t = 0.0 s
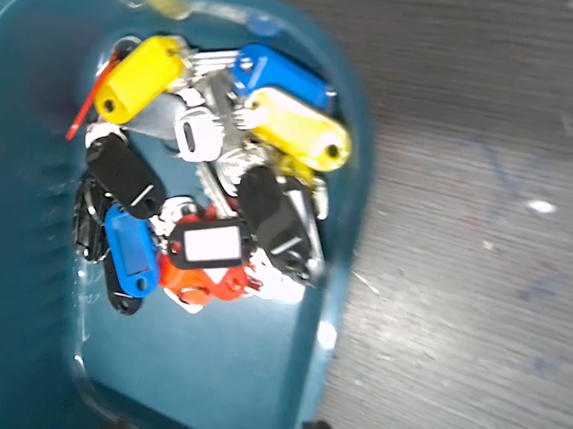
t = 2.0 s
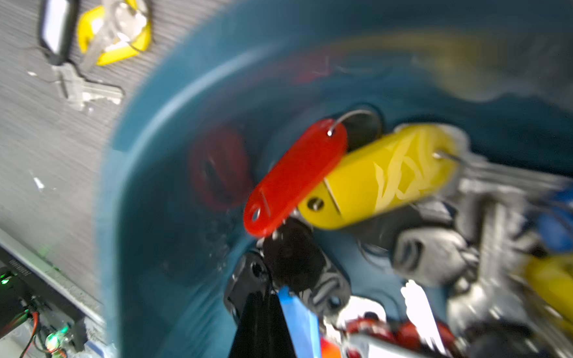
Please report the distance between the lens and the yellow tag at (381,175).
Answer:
Somewhere near 70 mm.
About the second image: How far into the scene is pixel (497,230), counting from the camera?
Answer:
I'd say 76 mm.
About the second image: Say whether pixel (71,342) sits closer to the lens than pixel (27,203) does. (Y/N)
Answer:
N
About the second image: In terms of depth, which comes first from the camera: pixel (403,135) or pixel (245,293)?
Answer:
Pixel (403,135) is closest.
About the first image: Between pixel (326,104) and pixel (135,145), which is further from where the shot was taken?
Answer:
Pixel (135,145) sits farther back.
